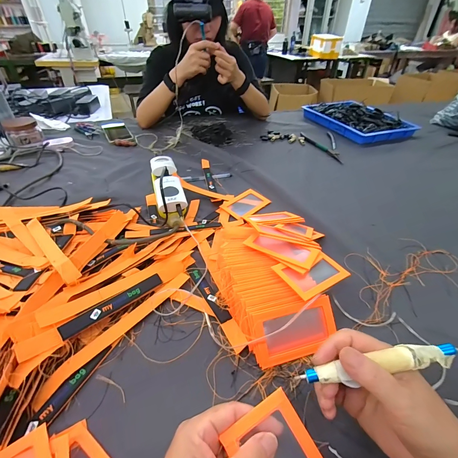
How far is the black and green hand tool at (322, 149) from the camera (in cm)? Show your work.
Edge pixels: (299, 135), (342, 162)
Real size parallel to the image plane ≈ 16.3 cm
Apparent size = sqrt((342 - 299)^2 + (162 - 135)^2) = 51 px
Focal length ≈ 250 px
Distance = focal length * real size / apparent size = 250 * 16.3 / 51 = 79.9 cm
